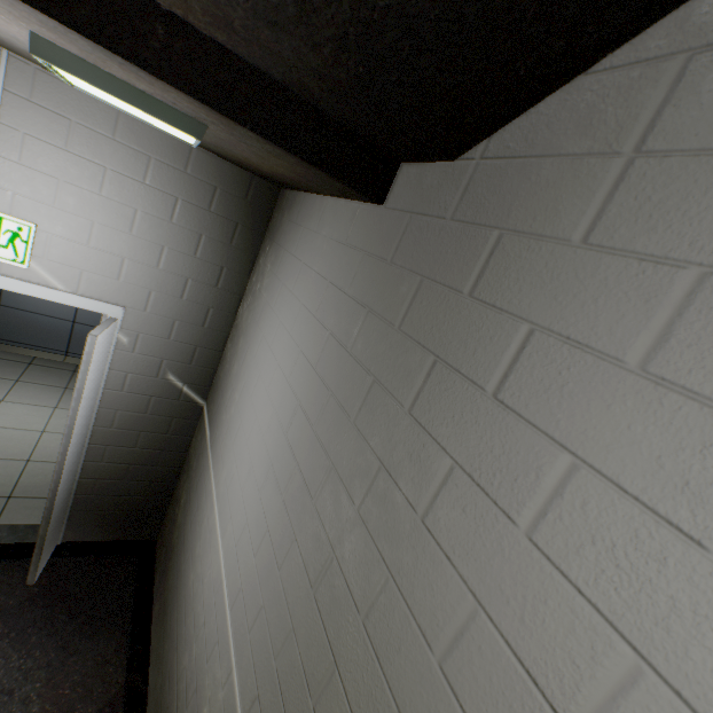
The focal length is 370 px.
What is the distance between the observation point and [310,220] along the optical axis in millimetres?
1976

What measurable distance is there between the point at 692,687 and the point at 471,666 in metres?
0.34

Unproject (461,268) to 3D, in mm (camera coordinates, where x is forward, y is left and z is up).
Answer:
(930, -267, 223)

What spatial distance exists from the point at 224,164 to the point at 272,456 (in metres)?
1.97

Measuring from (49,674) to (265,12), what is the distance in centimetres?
363

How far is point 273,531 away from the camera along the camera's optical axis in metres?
1.47

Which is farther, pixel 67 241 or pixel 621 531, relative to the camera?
pixel 67 241

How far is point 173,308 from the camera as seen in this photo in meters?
2.70

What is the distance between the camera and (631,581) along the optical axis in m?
0.51

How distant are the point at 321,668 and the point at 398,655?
1.15 ft

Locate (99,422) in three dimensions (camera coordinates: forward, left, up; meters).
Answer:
(2.82, 1.98, -0.51)

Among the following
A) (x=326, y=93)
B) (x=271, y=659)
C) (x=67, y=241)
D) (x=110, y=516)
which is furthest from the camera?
(x=110, y=516)

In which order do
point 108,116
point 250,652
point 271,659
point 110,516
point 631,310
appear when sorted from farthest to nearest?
point 110,516
point 108,116
point 250,652
point 271,659
point 631,310

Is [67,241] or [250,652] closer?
[250,652]

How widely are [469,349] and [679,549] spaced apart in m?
0.48

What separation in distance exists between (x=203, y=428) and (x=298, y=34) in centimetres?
274

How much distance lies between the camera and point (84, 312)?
208 inches

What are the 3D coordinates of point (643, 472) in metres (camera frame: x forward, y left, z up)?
(0.53, -0.41, -0.17)

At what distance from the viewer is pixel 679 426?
505 mm

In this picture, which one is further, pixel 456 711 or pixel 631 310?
pixel 456 711

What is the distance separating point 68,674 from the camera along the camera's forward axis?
2.38 m

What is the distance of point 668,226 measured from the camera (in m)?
0.57

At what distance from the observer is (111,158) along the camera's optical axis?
2.21m
